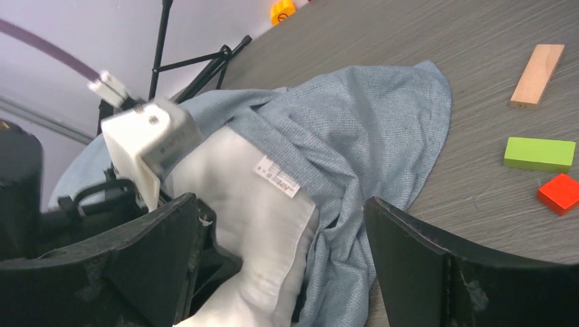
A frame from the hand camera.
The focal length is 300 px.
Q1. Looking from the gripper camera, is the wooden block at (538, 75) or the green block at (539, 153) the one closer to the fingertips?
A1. The green block

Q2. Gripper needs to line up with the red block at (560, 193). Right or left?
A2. Right

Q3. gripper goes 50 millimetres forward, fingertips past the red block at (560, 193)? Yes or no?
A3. No

